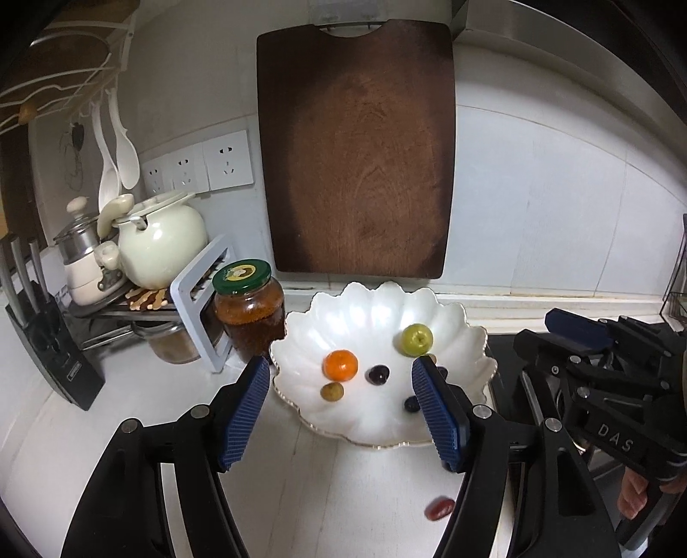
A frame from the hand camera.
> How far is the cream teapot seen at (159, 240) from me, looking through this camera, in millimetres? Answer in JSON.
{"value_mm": 298}
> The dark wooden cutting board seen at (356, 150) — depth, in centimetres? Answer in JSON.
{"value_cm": 31}
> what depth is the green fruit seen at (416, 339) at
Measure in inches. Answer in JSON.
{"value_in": 14}
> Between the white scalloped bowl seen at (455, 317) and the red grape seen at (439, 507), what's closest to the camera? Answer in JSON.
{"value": "red grape"}
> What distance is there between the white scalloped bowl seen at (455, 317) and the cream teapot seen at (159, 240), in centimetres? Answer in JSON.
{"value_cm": 44}
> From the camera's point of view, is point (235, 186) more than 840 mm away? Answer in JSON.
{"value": false}
